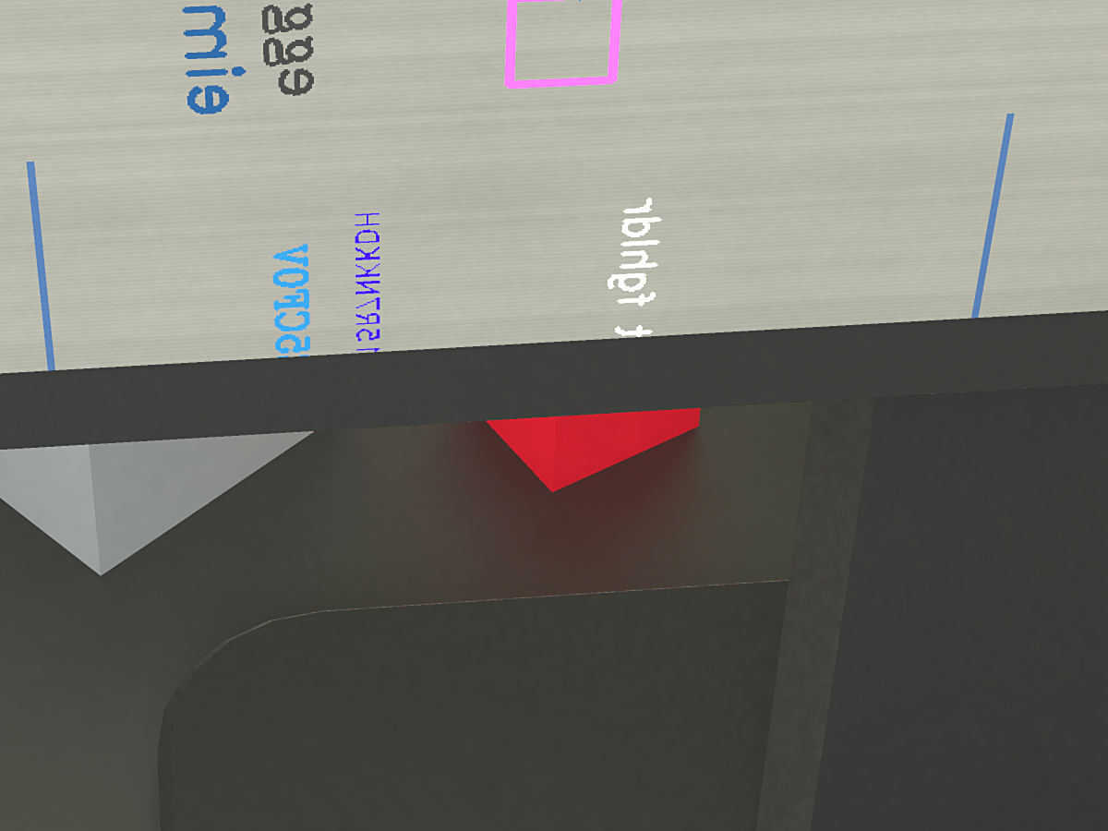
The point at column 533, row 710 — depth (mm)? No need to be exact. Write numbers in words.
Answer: four hundred fifty-one millimetres
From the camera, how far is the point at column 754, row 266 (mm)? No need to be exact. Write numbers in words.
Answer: three hundred eight millimetres
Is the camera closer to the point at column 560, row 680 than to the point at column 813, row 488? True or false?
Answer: false
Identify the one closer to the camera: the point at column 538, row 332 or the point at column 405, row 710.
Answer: the point at column 538, row 332
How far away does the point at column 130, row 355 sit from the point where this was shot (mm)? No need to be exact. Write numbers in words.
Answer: three hundred six millimetres
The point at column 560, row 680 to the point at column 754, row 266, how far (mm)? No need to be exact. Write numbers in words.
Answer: one hundred fifty-eight millimetres
